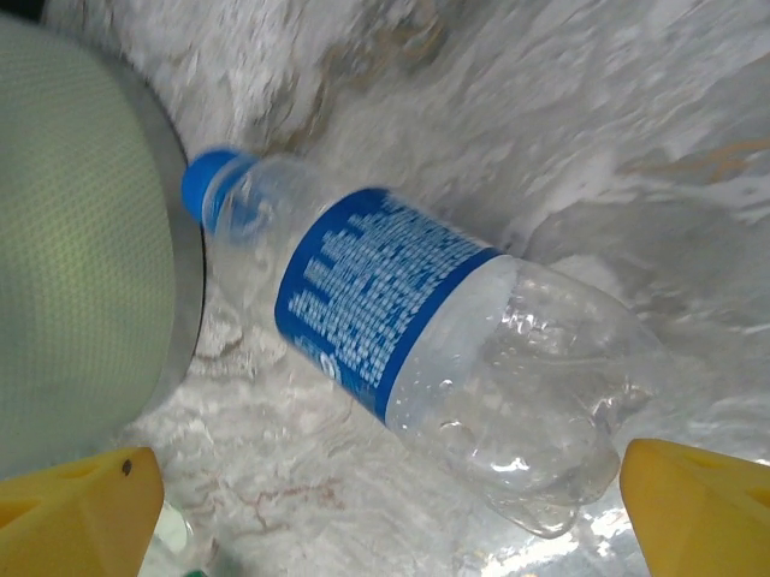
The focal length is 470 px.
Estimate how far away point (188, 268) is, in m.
0.212
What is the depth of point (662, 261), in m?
0.126
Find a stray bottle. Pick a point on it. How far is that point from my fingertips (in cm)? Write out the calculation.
Where the fingertips would meet: pixel (391, 466), depth: about 9.3 cm
Stray bottle: pixel (503, 367), depth: about 9.9 cm
Ahead = object depth - fingertip depth = 9.9 - 9.3 = 0.6 cm
Right of the fingertips: about 2.4 cm
Down from the fingertips: about -1.9 cm
Total distance = sqrt(ahead^2 + right^2 + down^2) = sqrt(0.6^2 + 2.4^2 + (-1.9)^2) = 3.1 cm
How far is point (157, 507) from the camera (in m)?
0.092
